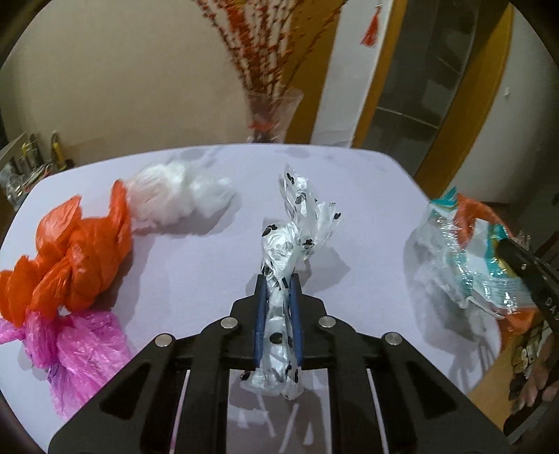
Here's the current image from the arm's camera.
> Depth estimate for the lavender worktop at pixel x=367, y=196, please. No need to be exact.
26 cm.
> Give me the depth of the twisted bag at pixel x=280, y=314. No need to be exact.
10 cm.
> At what distance from the camera does point x=384, y=198 appear? No need to be exact.
27 cm.
> If I'm looking through this camera, how far away is point x=179, y=348? No need to be exact.
6 cm.
> Tell me if point x=267, y=174 is nearer to the camera than 40 cm.
Yes.
> What is the distance between the camera and point x=320, y=114? No need to be exact.
77 cm.
> Depth to point x=162, y=238, please. No need to be exact.
18 cm.
> Depth reading at point x=270, y=278? No need to be exact.
11 cm.
